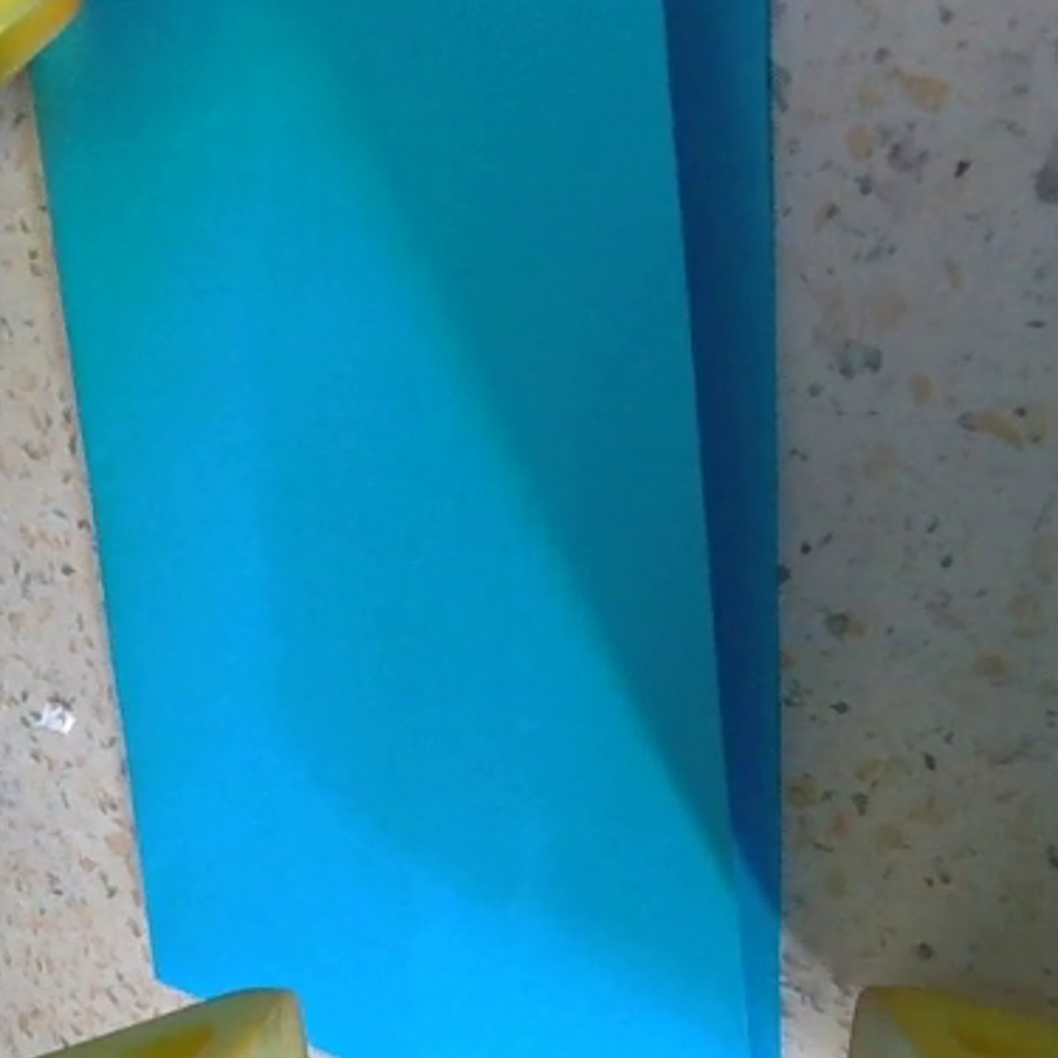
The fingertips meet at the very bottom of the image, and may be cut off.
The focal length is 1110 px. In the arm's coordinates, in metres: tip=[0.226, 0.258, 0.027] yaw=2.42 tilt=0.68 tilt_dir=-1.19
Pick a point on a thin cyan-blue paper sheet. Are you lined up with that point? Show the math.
Thin cyan-blue paper sheet: at (427, 427)
Where the gripper would land if it went straight down: (682, 965)
Error right in the picture: about -0.029 m
Error up in the picture: about 0.051 m
Picture right, in the arm's axes = (cos(yaw), sin(yaw)) = (cos(2.42), sin(2.42)) = (-0.751, 0.661)
Picture up, in the arm's axes = (-sin(yaw), cos(yaw)) = (-0.661, -0.751)
Move = error right * picture right + error up * picture up = -0.029 * (-0.751, 0.661) + 0.051 * (-0.661, -0.751) = (-0.012, -0.057) m
Goal = tip + move = (0.226, 0.258) + (-0.012, -0.057) = (0.214, 0.201) m
Distance to move = sqrt((-0.012)^2 + (-0.057)^2) = 0.058 m
Lined up (within 0.02 m)? 0.058 >= 0.02, so no
